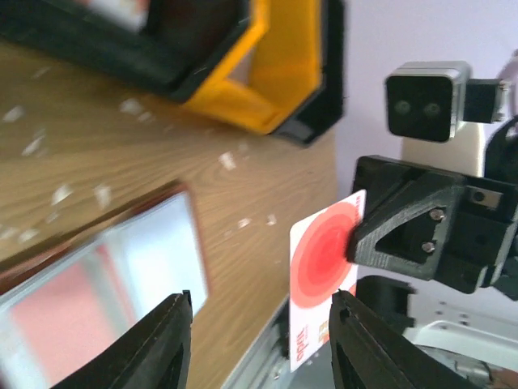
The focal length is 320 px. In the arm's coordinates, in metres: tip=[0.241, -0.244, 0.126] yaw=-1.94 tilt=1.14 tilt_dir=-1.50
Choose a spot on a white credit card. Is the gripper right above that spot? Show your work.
White credit card: pixel (320, 271)
Where the gripper would land: (49, 270)
Offset right in the picture ≈ 0.067 m
Offset up in the picture ≈ -0.005 m
Picture right, in the arm's axes = (cos(yaw), sin(yaw)) = (cos(-1.94), sin(-1.94)) = (-0.361, -0.933)
Picture up, in the arm's axes = (-sin(yaw), cos(yaw)) = (0.933, -0.361)
Move = offset right × picture right + offset up × picture up = 0.067 × (-0.361, -0.933) + (-0.005) × (0.933, -0.361) = (-0.029, -0.061) m
Goal = tip + move = (0.241, -0.244) + (-0.029, -0.061) = (0.212, -0.305) m
Distance to move = √((-0.029)² + (-0.061)²) = 0.068 m
Lined up (within 0.02 m)? 0.068 ≥ 0.02, so no
